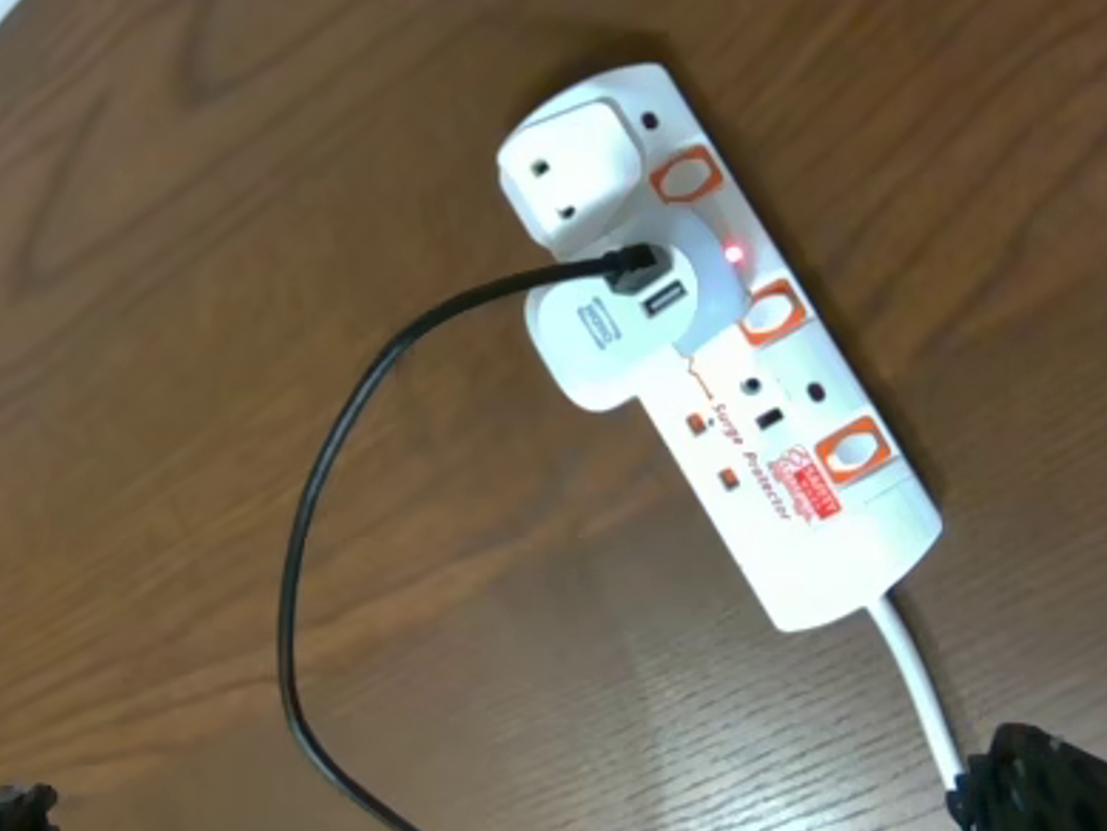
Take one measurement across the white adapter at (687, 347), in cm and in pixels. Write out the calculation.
Actual size ≈ 20.5 cm
Endpoints: (539, 110), (851, 609)
Size in the image = √((851 - 539)² + (609 - 110)²) = 589 px
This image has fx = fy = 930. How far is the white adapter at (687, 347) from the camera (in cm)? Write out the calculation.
Depth = focal length × actual size / size in the image = 930 × 20.5 / 589 = 32.4 cm
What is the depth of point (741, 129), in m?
0.327
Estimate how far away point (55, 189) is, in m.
0.442
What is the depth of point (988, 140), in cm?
30.2
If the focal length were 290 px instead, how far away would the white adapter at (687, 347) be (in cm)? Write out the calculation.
Depth = focal length × actual size / size in the image = 290 × 20.5 / 589 = 10.1 cm
